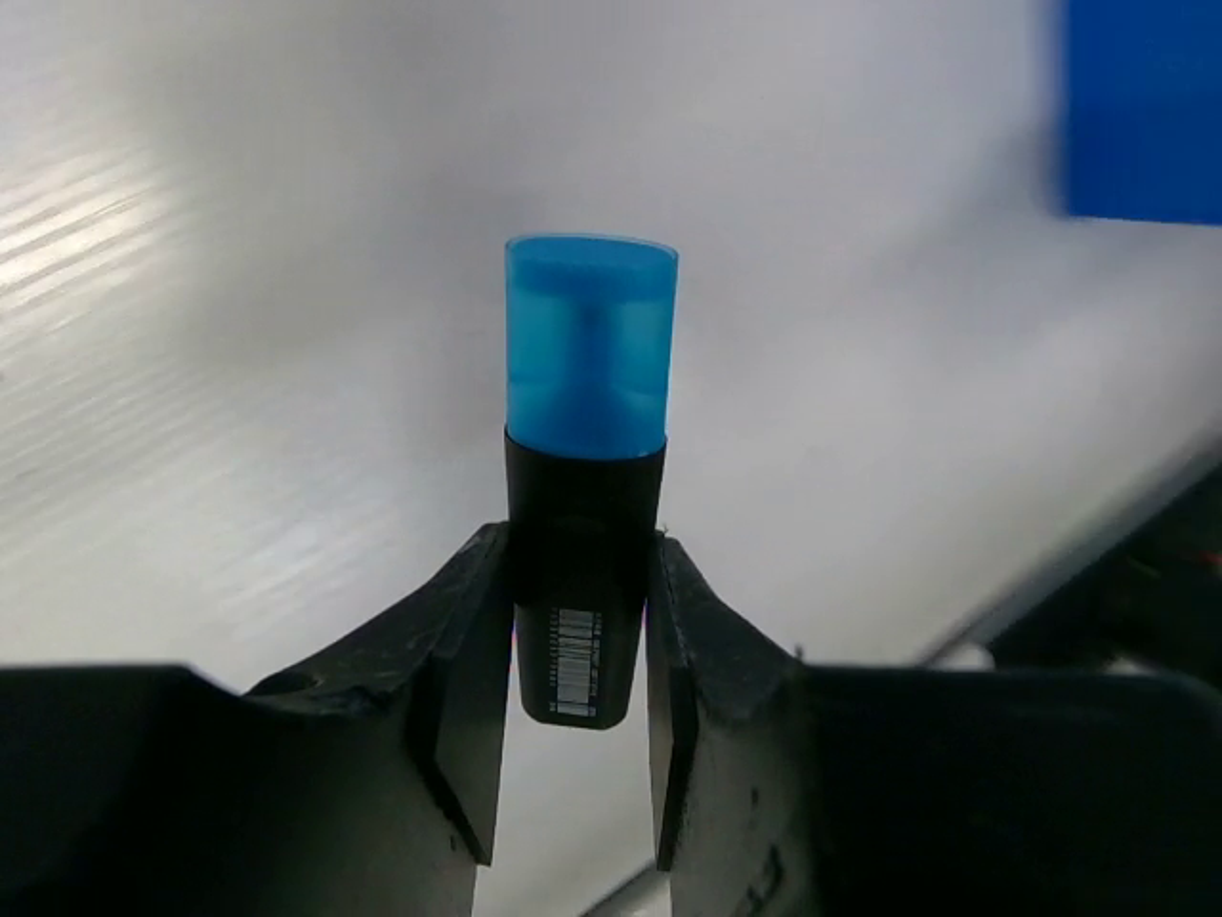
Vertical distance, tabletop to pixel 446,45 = 0.0 cm
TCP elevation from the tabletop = 8.8 cm
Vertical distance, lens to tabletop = 21.1 cm
